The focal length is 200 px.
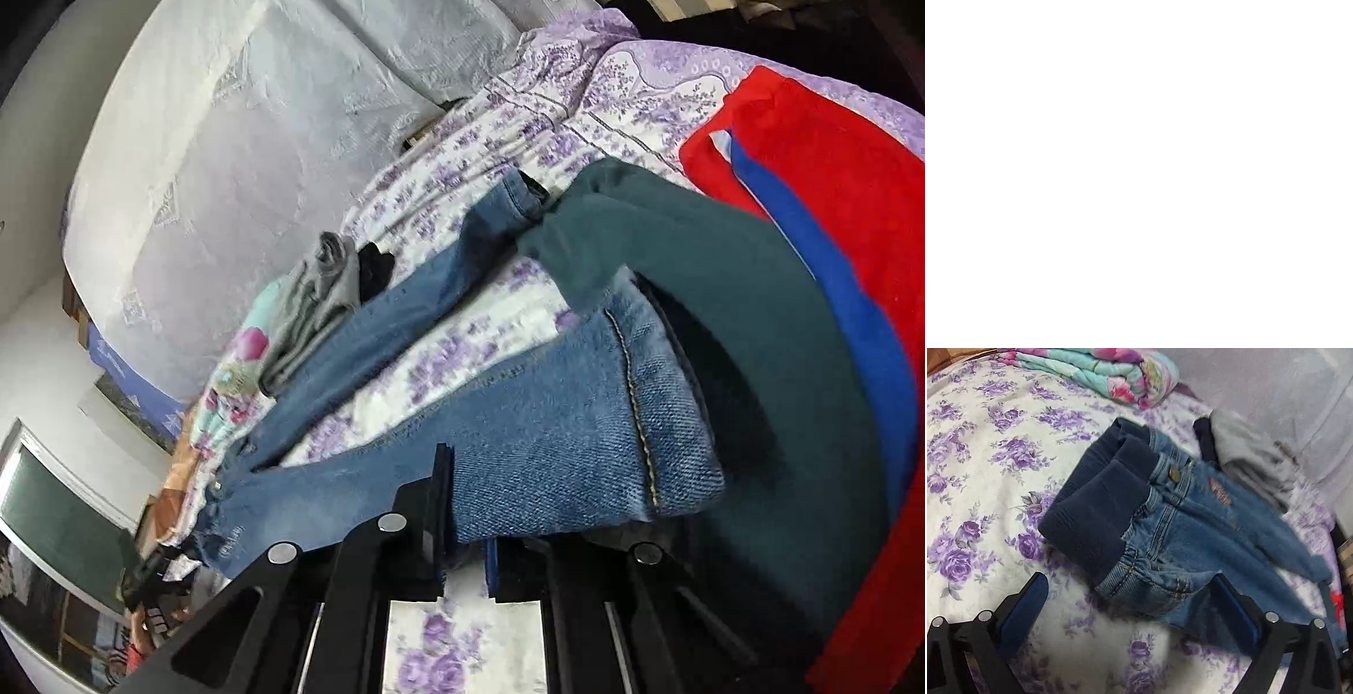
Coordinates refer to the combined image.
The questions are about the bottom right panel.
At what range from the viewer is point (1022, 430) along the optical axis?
164 mm

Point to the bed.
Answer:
(954, 472)

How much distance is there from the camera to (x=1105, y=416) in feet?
0.832

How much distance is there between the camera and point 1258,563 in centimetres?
20.1

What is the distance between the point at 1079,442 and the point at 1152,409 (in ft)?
0.794

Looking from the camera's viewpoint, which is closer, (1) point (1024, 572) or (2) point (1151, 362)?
(1) point (1024, 572)

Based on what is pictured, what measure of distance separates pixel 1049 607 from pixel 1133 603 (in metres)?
0.046

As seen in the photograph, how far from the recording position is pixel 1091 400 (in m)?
0.282

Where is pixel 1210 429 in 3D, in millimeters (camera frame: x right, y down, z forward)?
(160, -203, 385)

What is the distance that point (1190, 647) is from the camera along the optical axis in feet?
0.414

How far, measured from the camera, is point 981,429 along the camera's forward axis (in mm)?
134

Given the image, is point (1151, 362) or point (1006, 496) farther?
point (1151, 362)

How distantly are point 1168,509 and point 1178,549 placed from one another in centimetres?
3.6

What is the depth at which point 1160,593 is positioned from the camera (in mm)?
95

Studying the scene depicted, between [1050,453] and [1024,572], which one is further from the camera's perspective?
[1050,453]

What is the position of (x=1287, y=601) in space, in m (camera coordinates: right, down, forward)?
(0.196, 0.104, 0.187)

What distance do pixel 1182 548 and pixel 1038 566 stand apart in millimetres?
116

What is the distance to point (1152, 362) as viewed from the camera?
0.293 m
